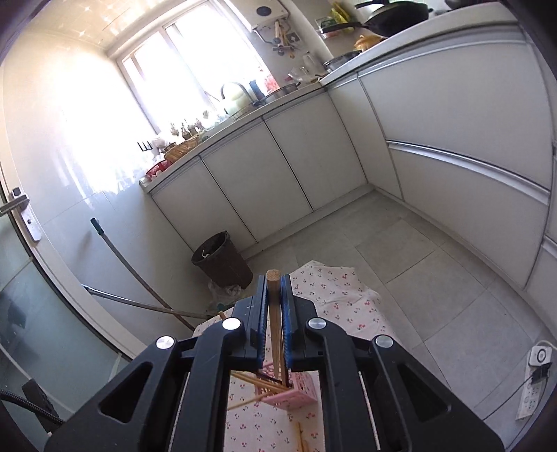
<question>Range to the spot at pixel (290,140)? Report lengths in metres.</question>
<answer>1.114 metres</answer>
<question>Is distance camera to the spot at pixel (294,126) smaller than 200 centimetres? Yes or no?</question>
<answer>yes</answer>
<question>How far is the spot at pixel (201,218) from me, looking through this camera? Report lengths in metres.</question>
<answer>1.253 metres</answer>
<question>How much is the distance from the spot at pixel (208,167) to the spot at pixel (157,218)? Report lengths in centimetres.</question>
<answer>43.1 centimetres</answer>
